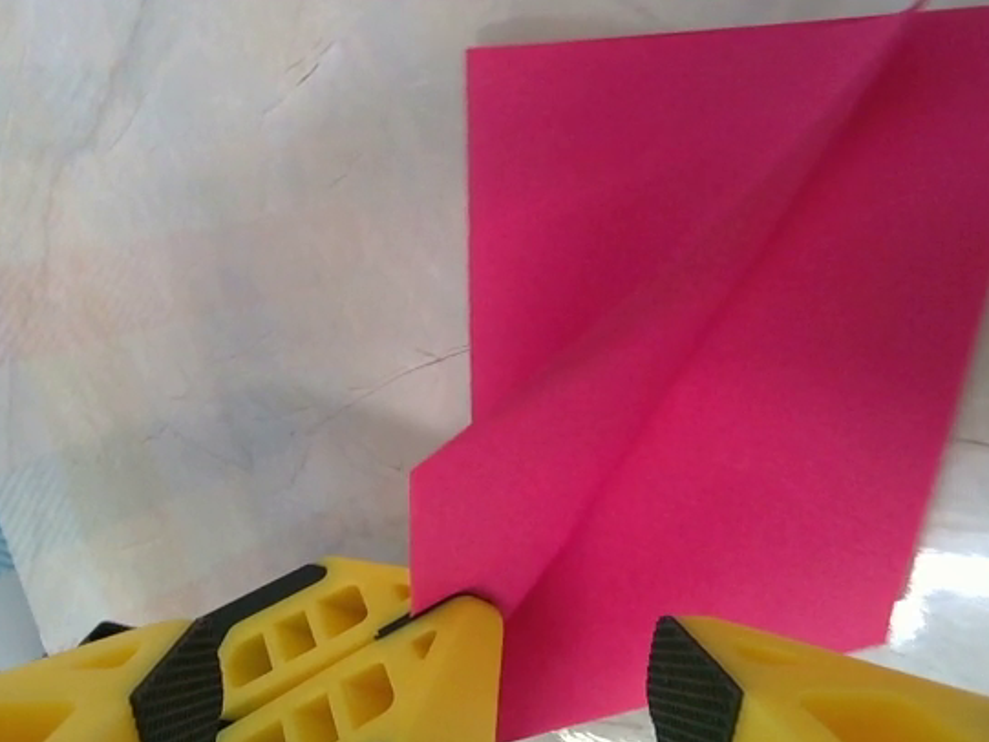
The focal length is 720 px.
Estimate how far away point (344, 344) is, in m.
0.205
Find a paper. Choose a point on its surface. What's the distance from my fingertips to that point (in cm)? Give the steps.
Where the fingertips would meet: at (432, 655), depth ≈ 9.3 cm
Paper: at (735, 227), depth ≈ 12.1 cm
Ahead = object depth - fingertip depth = 12.1 - 9.3 = 2.8 cm
Right of the fingertips ≈ 5.2 cm
Down from the fingertips ≈ -6.2 cm
Distance = √(ahead² + right² + down²) = √(2.8² + 5.2² + (-6.2)²) = 8.6 cm
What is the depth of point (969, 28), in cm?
9.5
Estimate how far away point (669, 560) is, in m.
0.149
